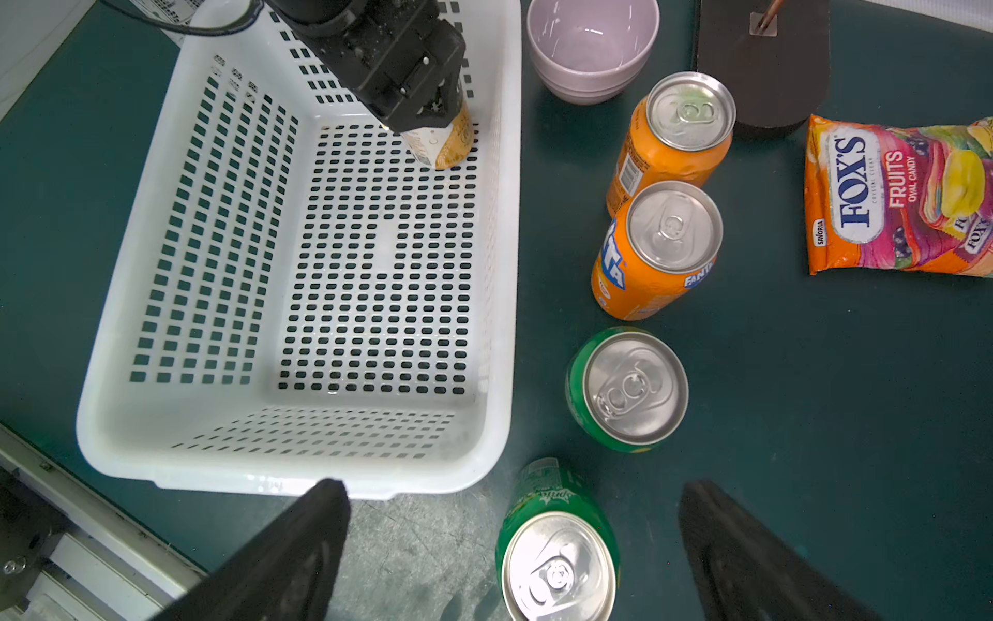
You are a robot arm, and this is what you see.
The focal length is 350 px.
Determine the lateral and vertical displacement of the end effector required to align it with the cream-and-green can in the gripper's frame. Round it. Left: 6cm, then up: 6cm
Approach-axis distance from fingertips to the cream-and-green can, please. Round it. 29cm
